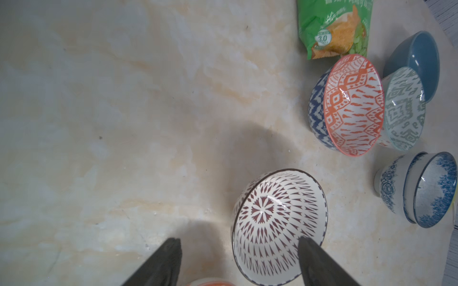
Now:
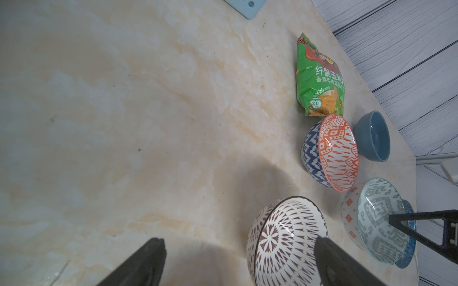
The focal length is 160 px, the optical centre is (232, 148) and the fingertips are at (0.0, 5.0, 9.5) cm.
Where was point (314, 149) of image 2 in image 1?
[318, 110]
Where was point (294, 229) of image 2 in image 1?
[291, 199]
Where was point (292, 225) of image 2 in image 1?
[289, 195]
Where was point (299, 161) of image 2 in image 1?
[303, 119]
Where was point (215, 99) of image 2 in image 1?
[181, 59]
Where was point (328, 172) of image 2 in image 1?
[343, 130]
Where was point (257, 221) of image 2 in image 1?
[238, 199]
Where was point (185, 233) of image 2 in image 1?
[170, 213]
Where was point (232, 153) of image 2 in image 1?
[212, 124]
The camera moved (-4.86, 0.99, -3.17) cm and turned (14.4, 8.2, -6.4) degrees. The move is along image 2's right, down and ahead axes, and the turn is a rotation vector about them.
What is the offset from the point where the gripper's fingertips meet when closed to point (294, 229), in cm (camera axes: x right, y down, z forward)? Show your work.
Match in image 1: (291, 199)
Lens distortion: small
With the camera's turn undone = (291, 199) rotated by (-14.4, -8.2, 6.4) degrees = (263, 251)
Disparity in x = 263 - 294 = -31 px
Pixels from centre = 263 - 232 = 31 px
Depth = (focal length * move right - pixels from centre * move ahead) / disparity = (160 * (-4.86) - 31 * (-3.17)) / (-31) = (-777.6 - (-98.27)) / (-31) = -679.33 / (-31) = 21.9 cm
Right of the camera ~ 8.5 cm
Down from the camera ~ 10.4 cm
Offset = (right, down, depth) - fingertips = (8.5, 10.4, 21.9) - (0.0, 5.0, 9.5) = (8.5, 5.4, 12.4) cm
Would closing now pinch that exact spot? no
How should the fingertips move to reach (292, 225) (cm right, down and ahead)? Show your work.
Match in image 1: (289, 195)
Lens distortion: small
With the camera's turn undone = (289, 195) rotated by (-14.4, -8.2, 6.4) degrees = (261, 246)
Disparity in x = 261 - 292 = -31 px
Pixels from centre = 261 - 232 = 29 px
Depth = (focal length * move right - pixels from centre * move ahead) / disparity = (160 * (-4.86) - 29 * (-3.17)) / (-31) = (-777.6 - (-91.93)) / (-31) = -685.67 / (-31) = 22.1 cm
Right of the camera ~ 8.3 cm
Down from the camera ~ 9.9 cm
Offset = (right, down, depth) - fingertips = (8.3, 9.9, 22.1) - (0.0, 5.0, 9.5) = (8.3, 4.9, 12.6) cm
Would closing now pinch that exact spot? no
